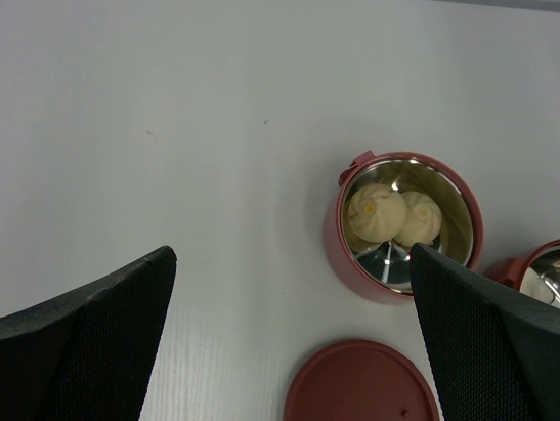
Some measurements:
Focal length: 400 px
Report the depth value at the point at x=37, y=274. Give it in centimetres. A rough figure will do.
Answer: 39 centimetres
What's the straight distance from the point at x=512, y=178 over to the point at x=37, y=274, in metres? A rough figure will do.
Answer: 0.53 metres
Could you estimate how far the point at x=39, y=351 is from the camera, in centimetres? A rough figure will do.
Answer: 7 centimetres
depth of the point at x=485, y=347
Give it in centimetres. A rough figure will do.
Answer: 9 centimetres
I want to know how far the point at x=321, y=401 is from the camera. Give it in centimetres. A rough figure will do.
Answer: 37 centimetres
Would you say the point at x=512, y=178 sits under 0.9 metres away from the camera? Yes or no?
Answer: yes
